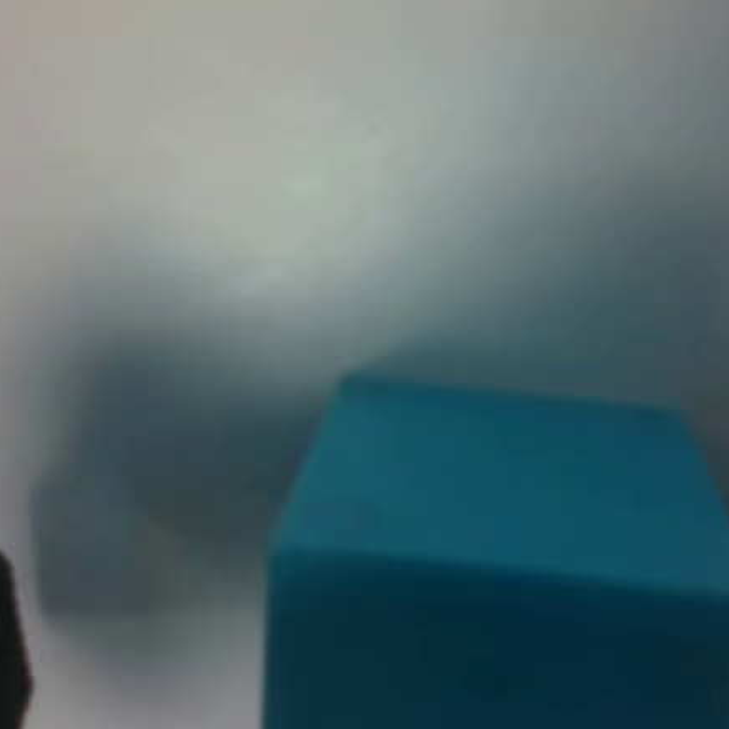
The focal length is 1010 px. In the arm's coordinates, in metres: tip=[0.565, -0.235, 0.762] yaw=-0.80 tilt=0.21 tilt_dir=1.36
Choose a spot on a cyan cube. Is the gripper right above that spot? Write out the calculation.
Cyan cube: at (505, 530)
Where the gripper would land: (412, 583)
Gap right in the image ≈ 0.010 m
Gap up in the image ≈ 0.017 m
Image right, in the arm's axes = (cos(yaw), sin(yaw)) = (cos(-0.80), sin(-0.80)) = (0.697, -0.717)
Image up, in the arm's axes = (-sin(yaw), cos(yaw)) = (0.717, 0.697)
Move = gap right × image right + gap up × image up = 0.010 × (0.697, -0.717) + 0.017 × (0.717, 0.697) = (0.019, 0.005) m
Goal = tip + move = (0.565, -0.235) + (0.019, 0.005) = (0.584, -0.230) m
Distance to move = √(0.019² + 0.005²) = 0.01965 m
Lined up (within 0.02 m)? 0.01965 < 0.02, so yes
